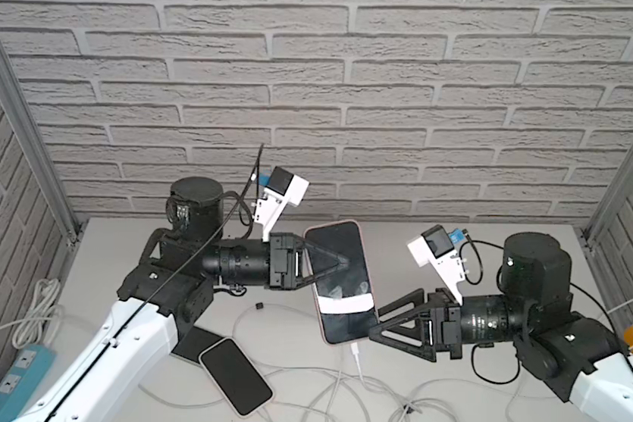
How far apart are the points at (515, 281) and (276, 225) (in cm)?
27.5
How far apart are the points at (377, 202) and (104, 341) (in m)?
0.81
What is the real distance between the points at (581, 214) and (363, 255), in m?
0.79
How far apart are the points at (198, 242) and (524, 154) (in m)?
0.78
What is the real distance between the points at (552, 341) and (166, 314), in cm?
39.4
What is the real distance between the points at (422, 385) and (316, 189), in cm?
47.1
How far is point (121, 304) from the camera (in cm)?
55.3
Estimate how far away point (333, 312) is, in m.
0.67
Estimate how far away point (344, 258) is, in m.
0.67
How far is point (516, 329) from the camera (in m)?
0.62
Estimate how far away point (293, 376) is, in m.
0.98
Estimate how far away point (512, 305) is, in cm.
62.2
